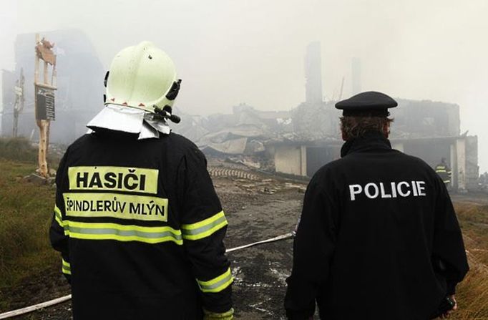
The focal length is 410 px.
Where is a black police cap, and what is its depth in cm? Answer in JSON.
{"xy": [367, 104], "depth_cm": 163.2}
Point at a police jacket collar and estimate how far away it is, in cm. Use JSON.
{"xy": [366, 144], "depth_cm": 163.5}
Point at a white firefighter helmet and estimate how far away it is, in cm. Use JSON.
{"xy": [139, 92], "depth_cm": 154.5}
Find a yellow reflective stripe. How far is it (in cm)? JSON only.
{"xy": [122, 232], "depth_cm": 145.1}
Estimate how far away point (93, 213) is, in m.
1.470
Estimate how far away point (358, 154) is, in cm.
162.4
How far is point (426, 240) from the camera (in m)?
1.580
